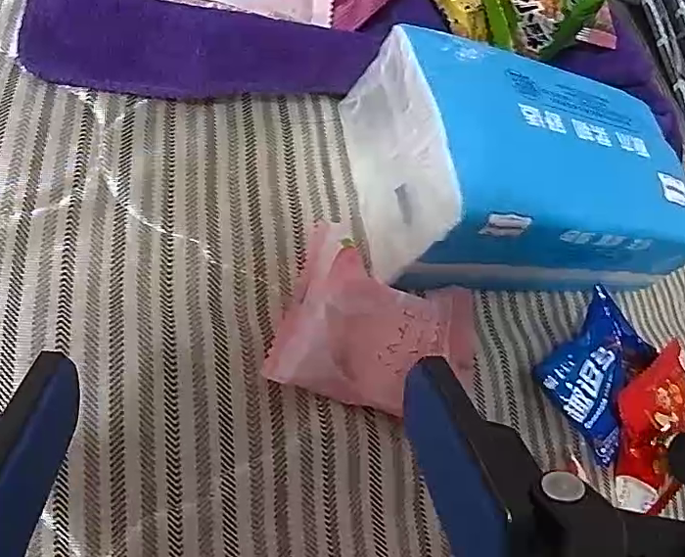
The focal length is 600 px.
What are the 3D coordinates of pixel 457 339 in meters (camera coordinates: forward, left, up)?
(0.202, -0.039, -0.021)

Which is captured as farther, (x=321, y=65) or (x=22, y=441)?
(x=321, y=65)

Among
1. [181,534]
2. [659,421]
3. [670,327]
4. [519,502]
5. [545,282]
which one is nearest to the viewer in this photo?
[519,502]

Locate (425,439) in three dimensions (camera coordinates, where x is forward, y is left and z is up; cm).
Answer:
(10.9, -1.6, -3.0)

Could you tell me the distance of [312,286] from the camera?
0.591 feet

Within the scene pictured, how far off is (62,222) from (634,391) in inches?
8.48

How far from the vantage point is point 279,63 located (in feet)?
0.718

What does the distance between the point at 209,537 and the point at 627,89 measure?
0.352 metres

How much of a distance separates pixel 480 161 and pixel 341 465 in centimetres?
10.5

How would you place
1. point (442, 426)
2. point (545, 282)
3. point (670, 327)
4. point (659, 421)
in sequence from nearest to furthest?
point (442, 426)
point (659, 421)
point (545, 282)
point (670, 327)

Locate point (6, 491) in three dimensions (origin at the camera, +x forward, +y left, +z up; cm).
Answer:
(7.4, 4.7, -3.3)

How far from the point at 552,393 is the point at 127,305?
0.162m

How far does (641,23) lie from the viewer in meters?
0.489

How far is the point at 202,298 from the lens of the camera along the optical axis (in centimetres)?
19.0

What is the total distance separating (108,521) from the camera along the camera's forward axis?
0.147 meters

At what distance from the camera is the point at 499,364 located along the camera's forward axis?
22.7cm

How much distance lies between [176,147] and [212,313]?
0.217 feet

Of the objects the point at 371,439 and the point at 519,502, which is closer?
the point at 519,502

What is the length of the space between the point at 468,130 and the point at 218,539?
14.7cm

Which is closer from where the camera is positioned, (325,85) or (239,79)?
(239,79)

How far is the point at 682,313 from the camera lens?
0.305 meters

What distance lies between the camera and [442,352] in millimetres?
193

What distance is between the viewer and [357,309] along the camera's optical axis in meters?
0.179
